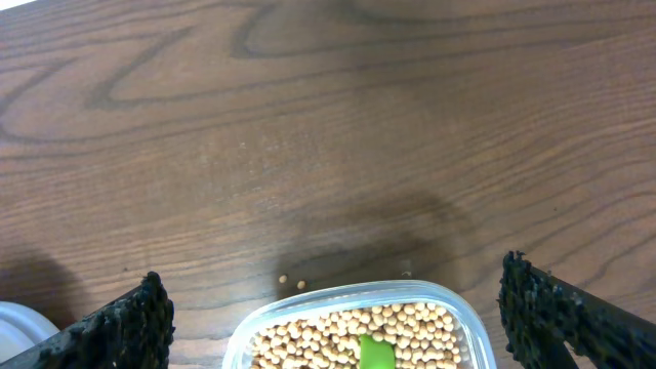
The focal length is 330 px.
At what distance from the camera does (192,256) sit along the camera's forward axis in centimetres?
28.1

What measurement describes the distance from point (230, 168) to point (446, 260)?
19.0cm

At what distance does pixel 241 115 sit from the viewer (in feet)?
0.924

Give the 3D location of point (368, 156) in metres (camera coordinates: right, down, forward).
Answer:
(0.035, -0.021, 0.268)

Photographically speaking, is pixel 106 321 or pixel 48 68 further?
pixel 48 68

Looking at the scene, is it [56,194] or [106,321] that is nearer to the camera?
[106,321]

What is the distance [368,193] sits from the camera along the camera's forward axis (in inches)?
10.49

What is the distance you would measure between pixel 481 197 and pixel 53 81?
38.6 centimetres

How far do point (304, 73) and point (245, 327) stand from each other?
19.7cm

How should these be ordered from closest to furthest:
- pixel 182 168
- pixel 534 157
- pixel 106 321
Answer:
pixel 106 321 → pixel 534 157 → pixel 182 168

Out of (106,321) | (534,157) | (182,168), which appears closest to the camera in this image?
(106,321)

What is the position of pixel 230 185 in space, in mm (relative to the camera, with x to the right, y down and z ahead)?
(-79, 2, 280)

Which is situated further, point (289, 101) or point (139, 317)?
point (289, 101)

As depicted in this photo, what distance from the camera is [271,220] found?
274 mm

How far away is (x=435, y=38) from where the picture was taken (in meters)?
0.267

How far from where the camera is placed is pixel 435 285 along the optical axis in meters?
0.194

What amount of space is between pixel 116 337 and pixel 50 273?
0.990 ft

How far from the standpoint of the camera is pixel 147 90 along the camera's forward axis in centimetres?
29.1

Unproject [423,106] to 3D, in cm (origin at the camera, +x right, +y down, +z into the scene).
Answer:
(7.9, -6.1, 26.6)

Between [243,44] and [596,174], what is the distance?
29.9 cm

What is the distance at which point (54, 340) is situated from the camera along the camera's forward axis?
0.209 ft

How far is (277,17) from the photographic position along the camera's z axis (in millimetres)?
282

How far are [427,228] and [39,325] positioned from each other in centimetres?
32.6
